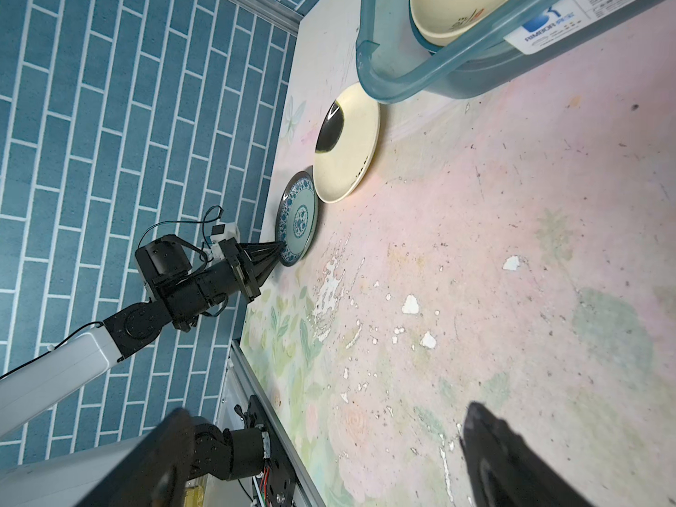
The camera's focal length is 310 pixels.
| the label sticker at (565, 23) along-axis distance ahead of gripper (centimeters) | 14.8 |
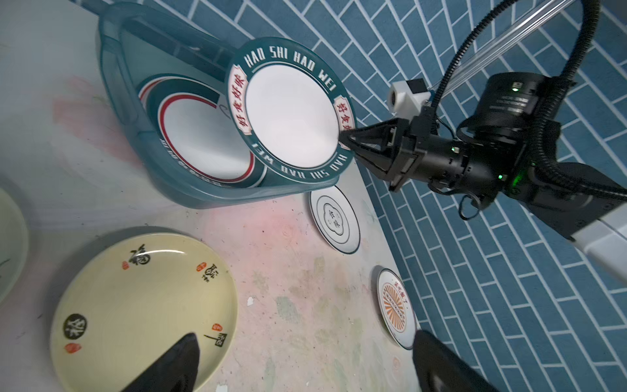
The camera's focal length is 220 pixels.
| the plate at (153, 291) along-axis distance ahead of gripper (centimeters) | 10.4 |
